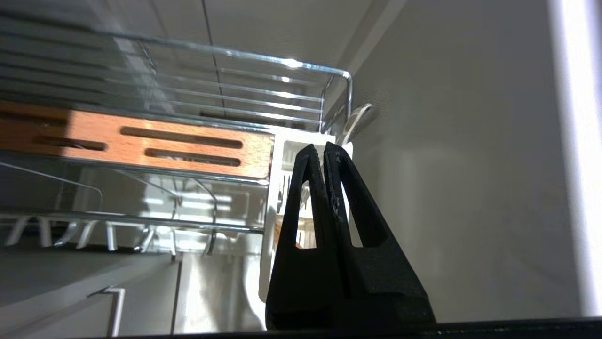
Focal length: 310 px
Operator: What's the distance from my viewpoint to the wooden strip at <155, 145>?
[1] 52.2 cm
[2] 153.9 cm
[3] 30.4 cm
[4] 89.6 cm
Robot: [3] 30.4 cm
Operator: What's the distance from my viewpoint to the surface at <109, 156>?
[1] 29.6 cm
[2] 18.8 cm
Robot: [1] 29.6 cm
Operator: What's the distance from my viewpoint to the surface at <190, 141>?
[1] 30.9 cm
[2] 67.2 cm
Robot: [1] 30.9 cm
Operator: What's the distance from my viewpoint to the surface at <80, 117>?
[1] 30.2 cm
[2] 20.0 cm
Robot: [1] 30.2 cm
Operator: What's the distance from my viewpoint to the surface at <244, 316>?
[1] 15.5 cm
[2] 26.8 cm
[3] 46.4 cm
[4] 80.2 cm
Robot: [4] 80.2 cm
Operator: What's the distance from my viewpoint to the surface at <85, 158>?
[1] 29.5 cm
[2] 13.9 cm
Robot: [1] 29.5 cm
